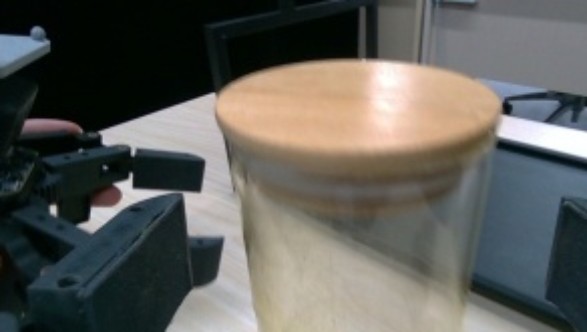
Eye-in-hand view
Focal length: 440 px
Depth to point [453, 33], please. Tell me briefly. Roughly 1664 mm.
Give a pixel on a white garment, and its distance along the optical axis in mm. I don't see a white garment.
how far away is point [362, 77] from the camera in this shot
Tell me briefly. Close to 115 mm.
